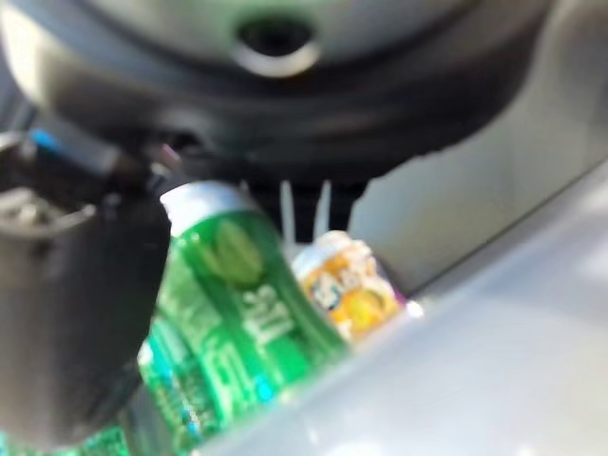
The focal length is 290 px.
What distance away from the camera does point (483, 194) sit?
0.253m

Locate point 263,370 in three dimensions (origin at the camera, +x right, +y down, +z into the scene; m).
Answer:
(-0.010, 0.034, 0.073)

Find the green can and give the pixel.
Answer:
(237,304)

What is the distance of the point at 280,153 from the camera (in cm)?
6.2

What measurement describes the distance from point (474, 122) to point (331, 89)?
0.035m

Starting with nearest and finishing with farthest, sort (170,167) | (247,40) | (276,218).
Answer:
(247,40), (170,167), (276,218)

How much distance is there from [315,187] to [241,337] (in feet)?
0.173

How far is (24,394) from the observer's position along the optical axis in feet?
0.201

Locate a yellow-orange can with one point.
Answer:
(348, 286)

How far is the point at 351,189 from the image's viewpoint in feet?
0.343

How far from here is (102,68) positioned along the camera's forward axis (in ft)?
0.146

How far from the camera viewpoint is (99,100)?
49 millimetres

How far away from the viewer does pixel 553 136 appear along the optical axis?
0.756 feet

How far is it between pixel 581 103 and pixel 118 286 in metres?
0.326

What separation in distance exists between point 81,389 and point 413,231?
0.893 ft

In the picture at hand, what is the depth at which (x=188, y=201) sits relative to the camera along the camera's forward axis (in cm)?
8.3

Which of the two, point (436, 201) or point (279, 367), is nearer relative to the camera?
point (279, 367)

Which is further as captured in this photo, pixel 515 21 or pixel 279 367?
pixel 279 367

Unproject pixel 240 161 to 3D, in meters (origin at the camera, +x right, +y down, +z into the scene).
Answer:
(-0.015, -0.018, 0.069)
